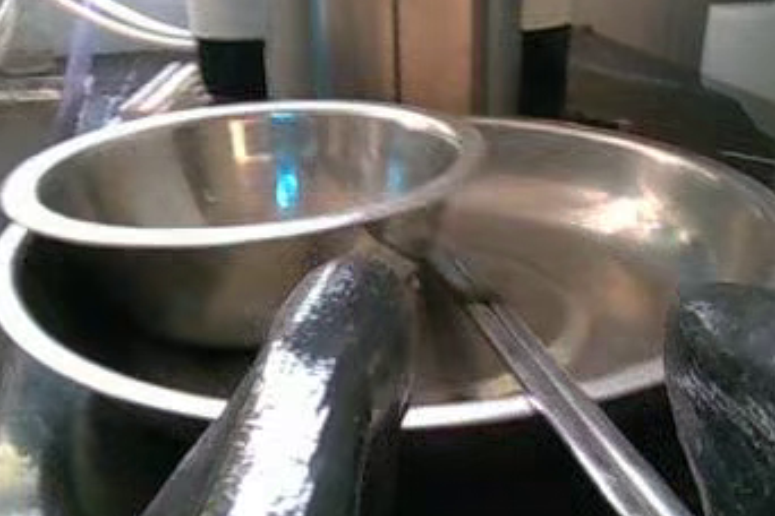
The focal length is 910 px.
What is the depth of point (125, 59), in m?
0.520
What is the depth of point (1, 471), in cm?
19.2
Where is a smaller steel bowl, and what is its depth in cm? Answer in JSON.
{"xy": [196, 211], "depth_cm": 26.0}
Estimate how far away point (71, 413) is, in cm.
21.0
